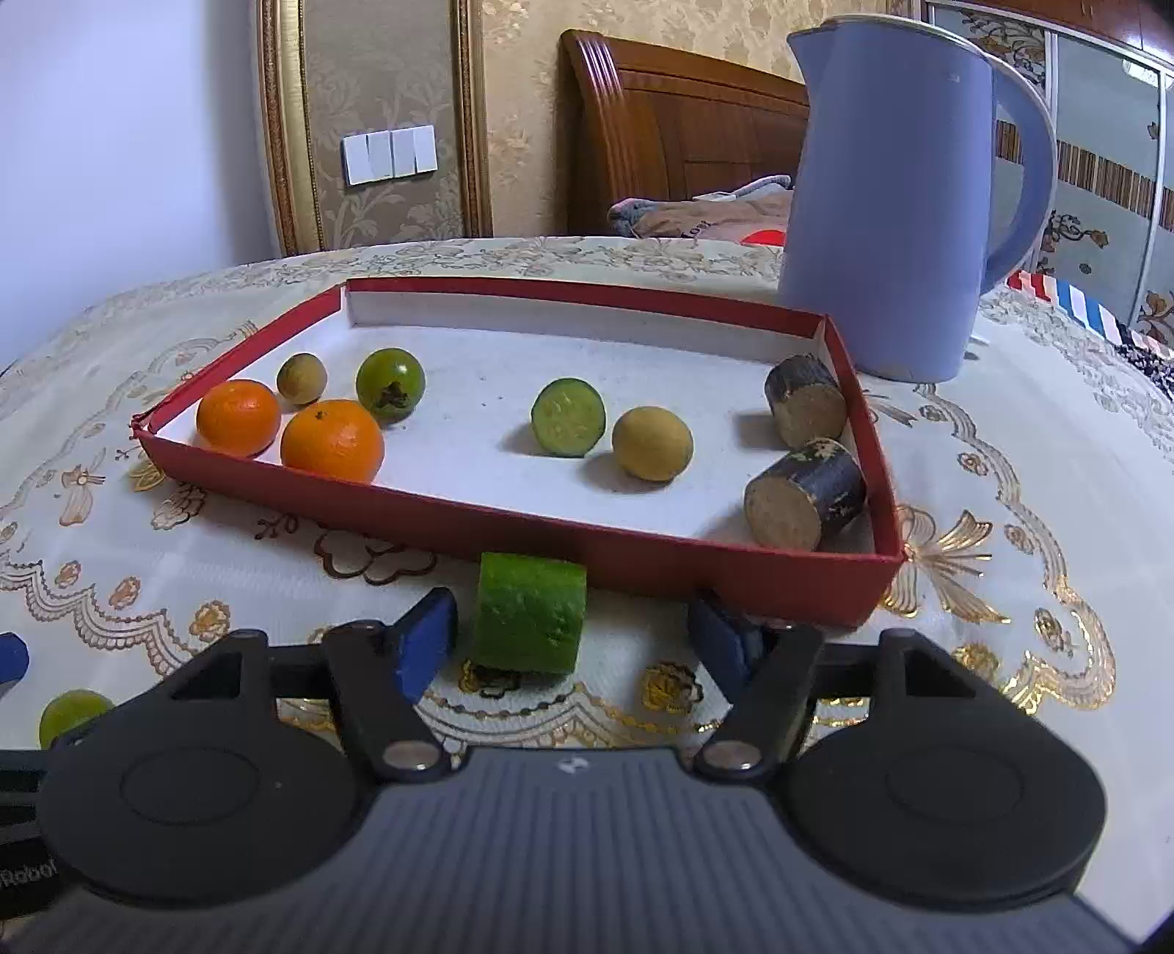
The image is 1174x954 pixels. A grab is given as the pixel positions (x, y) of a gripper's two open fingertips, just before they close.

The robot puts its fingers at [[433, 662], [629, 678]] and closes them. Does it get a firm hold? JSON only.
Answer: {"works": true}

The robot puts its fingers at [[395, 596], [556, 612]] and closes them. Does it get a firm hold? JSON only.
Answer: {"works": false, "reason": "finger_hits_object"}

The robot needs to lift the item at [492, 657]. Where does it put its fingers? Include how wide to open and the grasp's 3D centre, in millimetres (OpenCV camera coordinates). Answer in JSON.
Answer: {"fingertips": [[450, 627], [624, 645]], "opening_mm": 52, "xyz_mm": [-11, 49, 153]}

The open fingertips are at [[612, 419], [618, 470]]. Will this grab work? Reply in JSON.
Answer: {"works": false, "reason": "blocked"}

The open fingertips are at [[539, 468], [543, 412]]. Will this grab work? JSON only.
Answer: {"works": true}

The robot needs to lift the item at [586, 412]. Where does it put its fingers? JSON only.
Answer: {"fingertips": [[514, 429], [627, 431]]}

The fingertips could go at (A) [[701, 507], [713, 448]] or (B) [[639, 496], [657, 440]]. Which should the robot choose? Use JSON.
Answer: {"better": "B", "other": "slips"}

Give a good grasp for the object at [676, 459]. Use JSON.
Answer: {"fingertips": [[577, 477], [720, 460]]}

